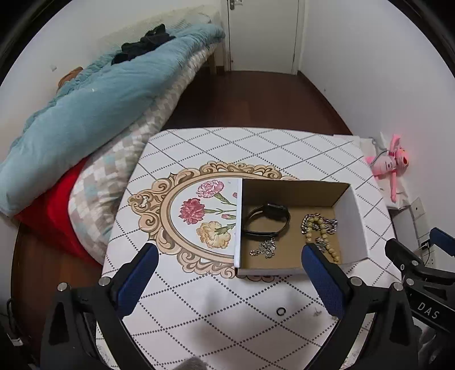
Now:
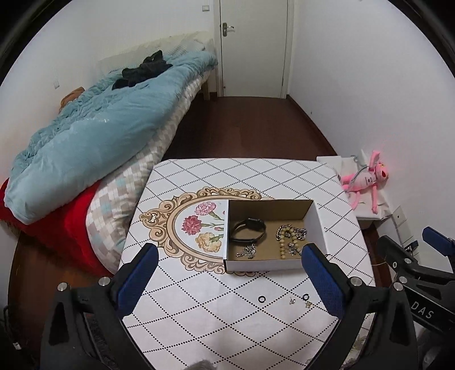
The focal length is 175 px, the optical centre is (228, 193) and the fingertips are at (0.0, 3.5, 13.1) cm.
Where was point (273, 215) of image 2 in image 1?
[297, 200]
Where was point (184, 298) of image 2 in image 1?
[182, 308]
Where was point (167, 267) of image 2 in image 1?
[160, 267]
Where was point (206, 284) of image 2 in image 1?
[210, 292]
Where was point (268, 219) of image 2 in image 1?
[292, 205]
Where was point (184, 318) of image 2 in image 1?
[182, 333]
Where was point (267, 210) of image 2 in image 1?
[290, 193]
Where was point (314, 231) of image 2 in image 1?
[349, 223]
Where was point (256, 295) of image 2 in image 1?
[274, 307]
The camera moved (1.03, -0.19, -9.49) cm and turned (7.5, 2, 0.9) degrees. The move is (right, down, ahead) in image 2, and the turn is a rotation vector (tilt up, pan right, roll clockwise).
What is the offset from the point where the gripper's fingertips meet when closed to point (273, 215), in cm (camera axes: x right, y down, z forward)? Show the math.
In image 1: (297, 200)
Lens distortion: too large to triangulate
Depth by eye ≈ 36.9 cm
Right of the camera ≈ 9.7 cm
Down from the camera ≈ 4.8 cm
Offset = (right, down, depth) − fingertips = (9.7, 4.8, 36.9) − (0.0, 3.5, 13.1) = (9.7, 1.3, 23.8) cm
Between the fingers? no
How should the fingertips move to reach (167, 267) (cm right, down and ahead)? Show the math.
In image 1: (160, 267)
Lens distortion: significant, but it mostly cancels in the depth
With the camera's turn undone = (160, 267) rotated by (-7.5, -2, -0.9) degrees = (149, 298)
Parallax in y = 298 − 267 = 31 px
Pixels from centre = 298 − 193 = 105 px
Depth = (focal length × move down − pixels from centre × move ahead) / parallax = (175 × (-0.19) − 105 × (-9.49)) / 31 = (-33.25 − (-996.45)) / 31 = 963.2 / 31 = 31.1 cm
Right of the camera ≈ -12.1 cm
Down from the camera ≈ 14.7 cm
Offset = (right, down, depth) − fingertips = (-12.1, 14.7, 31.1) − (0.0, 3.5, 13.1) = (-12.1, 11.2, 18.0) cm
Between the fingers? no
